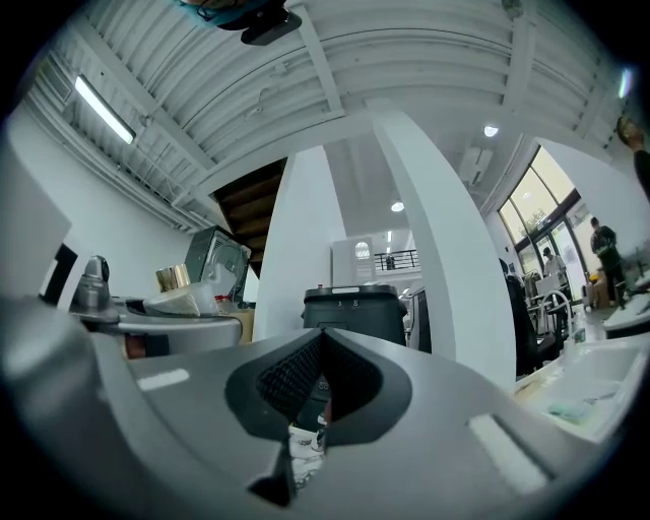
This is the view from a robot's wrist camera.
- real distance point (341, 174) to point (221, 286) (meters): 4.80
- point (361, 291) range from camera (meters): 0.70
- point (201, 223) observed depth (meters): 2.28
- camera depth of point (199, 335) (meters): 0.09
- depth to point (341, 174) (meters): 4.74
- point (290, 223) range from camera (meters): 1.13
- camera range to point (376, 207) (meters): 5.66
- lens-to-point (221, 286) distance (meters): 1.36
